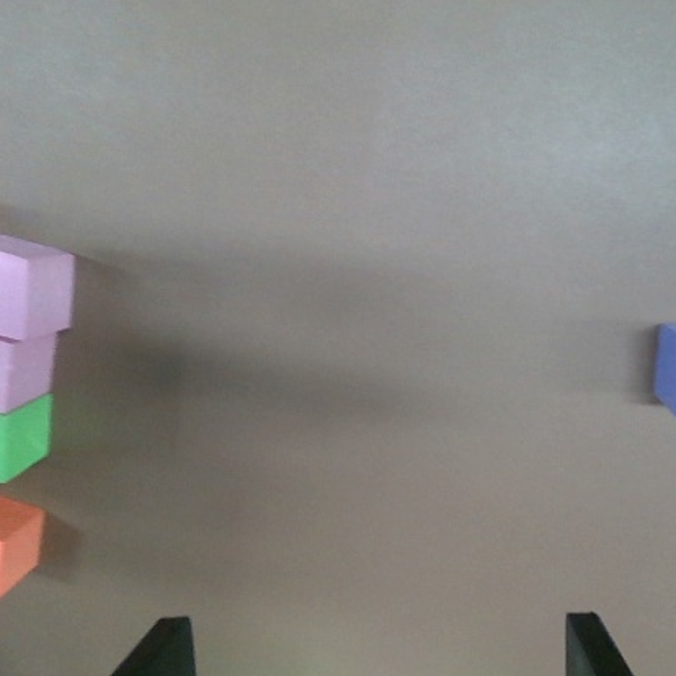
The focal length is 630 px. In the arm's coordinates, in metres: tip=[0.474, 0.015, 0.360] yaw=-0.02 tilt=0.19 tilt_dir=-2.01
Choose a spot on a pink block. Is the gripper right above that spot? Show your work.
Pink block: at (12, 284)
Going straight down, the gripper lands at: (441, 336)
Offset right in the image ≈ -0.311 m
Offset up in the image ≈ 0.050 m
Image right, in the arm's axes = (cos(yaw), sin(yaw)) = (cos(-0.02), sin(-0.02)) = (1.000, -0.020)
Image up, in the arm's axes = (-sin(yaw), cos(yaw)) = (0.020, 1.000)
Move = offset right × image right + offset up × image up = -0.311 × (1.000, -0.020) + 0.050 × (0.020, 1.000) = (-0.310, 0.056) m
Target = tip + move = (0.474, 0.015) + (-0.310, 0.056) = (0.164, 0.071) m
Distance to move = √((-0.310)² + 0.056²) = 0.315 m
Lined up (within 0.02 m)? 0.315 ≥ 0.02, so no
